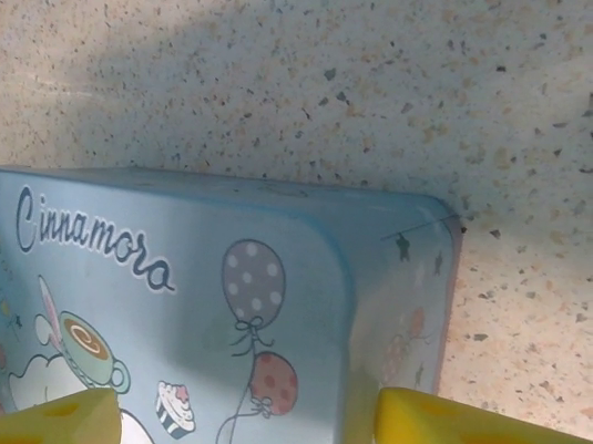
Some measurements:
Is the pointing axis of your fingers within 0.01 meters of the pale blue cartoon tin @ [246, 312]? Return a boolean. false
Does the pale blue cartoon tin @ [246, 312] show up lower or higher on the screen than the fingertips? higher
